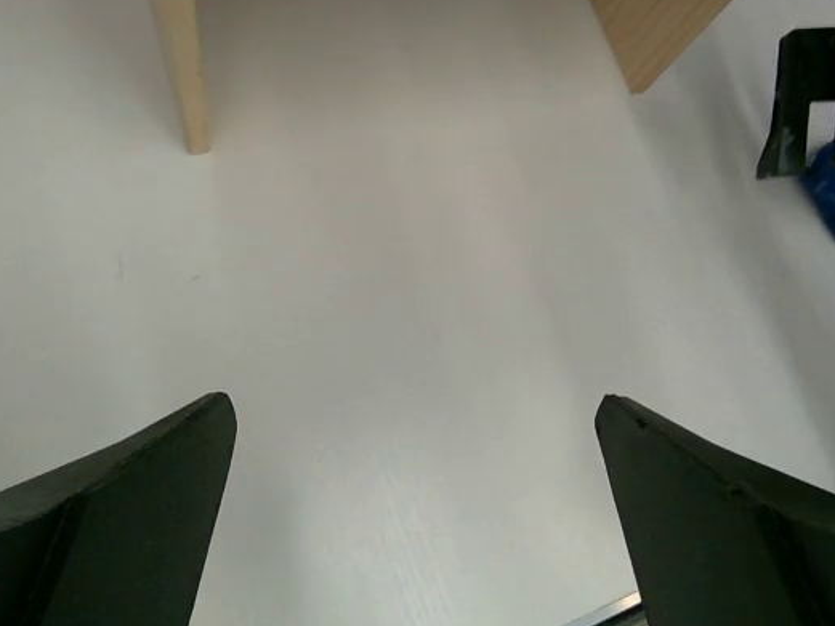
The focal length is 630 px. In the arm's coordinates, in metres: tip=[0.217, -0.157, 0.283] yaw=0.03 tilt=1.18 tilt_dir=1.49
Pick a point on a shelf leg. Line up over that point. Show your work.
Shelf leg: pixel (175, 36)
Going straight down, the gripper lands at: (309, 476)
Error right in the picture ~ -0.098 m
Error up in the picture ~ 0.217 m
Picture right, in the arm's axes = (cos(yaw), sin(yaw)) = (cos(0.03), sin(0.03)) = (1.000, 0.030)
Picture up, in the arm's axes = (-sin(yaw), cos(yaw)) = (-0.030, 1.000)
Move = error right * picture right + error up * picture up = -0.098 * (1.000, 0.030) + 0.217 * (-0.030, 1.000) = (-0.105, 0.214) m
Goal = tip + move = (0.217, -0.157) + (-0.105, 0.214) = (0.112, 0.057) m
Distance to move = sqrt((-0.105)**2 + 0.214**2) = 0.238 m
Lined up to begin with (within 0.02 m)? 0.238 >= 0.02, so no
